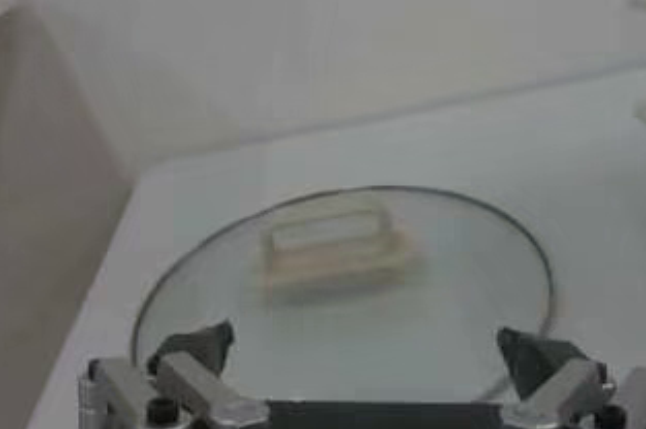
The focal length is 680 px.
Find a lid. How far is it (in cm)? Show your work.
Pixel: (368, 281)
Endpoints: (155, 287), (551, 297)
Apparent size = sqrt((551 - 155)**2 + (297 - 287)**2) = 396 px
True size ~ 28.2 cm
Distance = focal length * true size / apparent size = 680 * 28.2 / 396 = 48.4 cm
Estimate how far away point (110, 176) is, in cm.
73.6
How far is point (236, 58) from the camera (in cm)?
69.1
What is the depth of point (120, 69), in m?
0.69
